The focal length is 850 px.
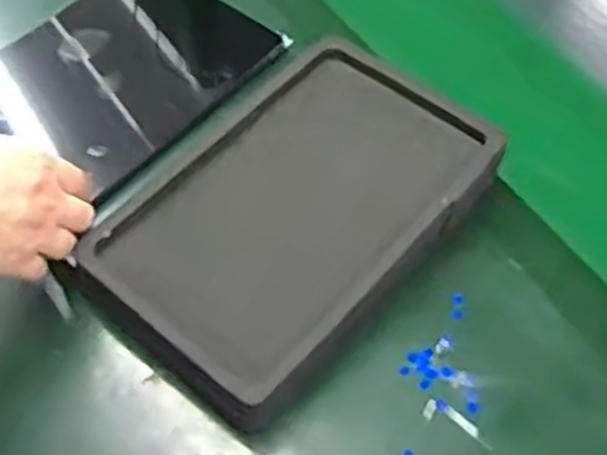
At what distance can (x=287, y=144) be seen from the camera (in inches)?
22.07

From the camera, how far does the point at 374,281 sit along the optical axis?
1.630ft

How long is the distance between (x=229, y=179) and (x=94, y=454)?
0.19 meters

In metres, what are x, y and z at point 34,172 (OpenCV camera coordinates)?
(-0.149, -0.031, 0.465)

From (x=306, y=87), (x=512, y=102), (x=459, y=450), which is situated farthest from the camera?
(x=512, y=102)

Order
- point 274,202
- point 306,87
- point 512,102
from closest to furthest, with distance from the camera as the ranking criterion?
point 274,202, point 306,87, point 512,102

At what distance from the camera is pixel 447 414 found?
1.620ft

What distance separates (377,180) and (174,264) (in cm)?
13.8

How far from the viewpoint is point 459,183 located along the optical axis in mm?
531

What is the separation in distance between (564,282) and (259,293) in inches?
7.82

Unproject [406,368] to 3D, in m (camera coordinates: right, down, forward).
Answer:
(0.062, 0.085, 0.510)

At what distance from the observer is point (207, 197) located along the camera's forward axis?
0.53m

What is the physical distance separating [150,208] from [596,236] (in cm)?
33.2

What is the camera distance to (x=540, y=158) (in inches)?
25.79

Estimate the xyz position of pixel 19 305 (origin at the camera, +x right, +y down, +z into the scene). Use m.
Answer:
(-0.183, 0.050, 0.541)

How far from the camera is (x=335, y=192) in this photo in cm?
53.7

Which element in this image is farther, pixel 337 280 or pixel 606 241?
pixel 606 241

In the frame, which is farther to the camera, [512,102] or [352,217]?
[512,102]

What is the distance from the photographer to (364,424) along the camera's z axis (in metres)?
0.50

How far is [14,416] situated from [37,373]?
0.095 feet

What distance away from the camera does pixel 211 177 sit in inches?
21.47

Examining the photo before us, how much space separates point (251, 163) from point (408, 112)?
11.1 cm

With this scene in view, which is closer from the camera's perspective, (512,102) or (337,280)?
(337,280)
